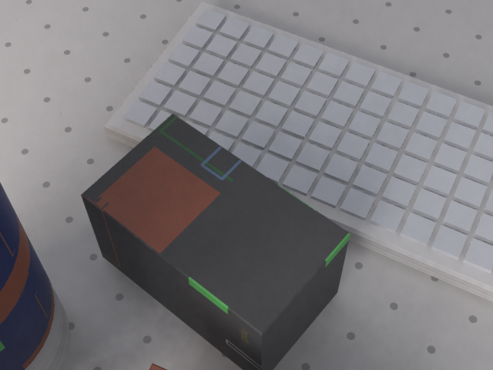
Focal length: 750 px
Find the depth of the spot at (181, 312). Answer in mm. No need to be exact. Number only. Answer: 413
Find the depth of the keyboard seen at (334, 138). Answer in mm. No need to be exact. Number only. Answer: 473
Find the depth of the spot at (225, 16). Answer in mm. No need to be exact. Number only. Answer: 534
Find the depth of the box seen at (217, 243). Answer in mm. No need to be exact. Number only. Answer: 372
Find the depth of the spot at (429, 210). Answer in mm. No need to be exact. Number only. Answer: 444
Find the depth of the spot at (266, 326). Answer in mm. No need to be exact. Number only. Answer: 348
How far is the spot at (164, 180) from me, looking through this camera? Answer in mm. No need to be exact. Number only. Answer: 393
Pick the nearer of the spot at (244, 153) and the spot at (43, 337). Answer: spot at (43, 337)
